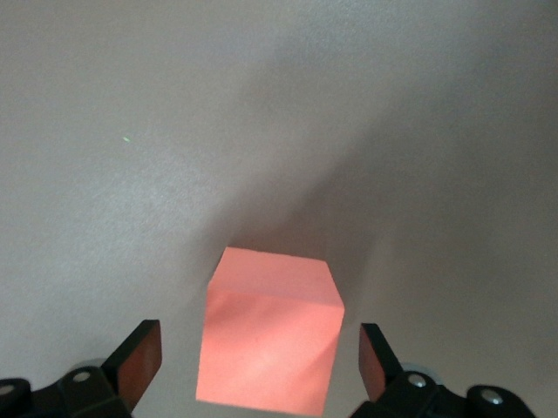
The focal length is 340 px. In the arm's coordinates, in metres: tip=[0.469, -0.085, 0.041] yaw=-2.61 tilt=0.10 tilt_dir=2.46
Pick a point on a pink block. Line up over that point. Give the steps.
Pink block: pixel (275, 309)
Spot straight below the gripper: (260, 340)
Error right in the picture ~ 0.008 m
Error up in the picture ~ 0.021 m
Picture right, in the arm's axes = (cos(yaw), sin(yaw)) = (cos(-2.61), sin(-2.61)) = (-0.862, -0.507)
Picture up, in the arm's axes = (-sin(yaw), cos(yaw)) = (0.507, -0.862)
Move = error right * picture right + error up * picture up = 0.008 * (-0.862, -0.507) + 0.021 * (0.507, -0.862) = (0.004, -0.022) m
Goal = tip + move = (0.469, -0.085) + (0.004, -0.022) = (0.473, -0.107) m
Length of the move = sqrt(0.004**2 + (-0.022)**2) = 0.022 m
Lined up before moving (within 0.02 m)? 0.022 >= 0.02, so no
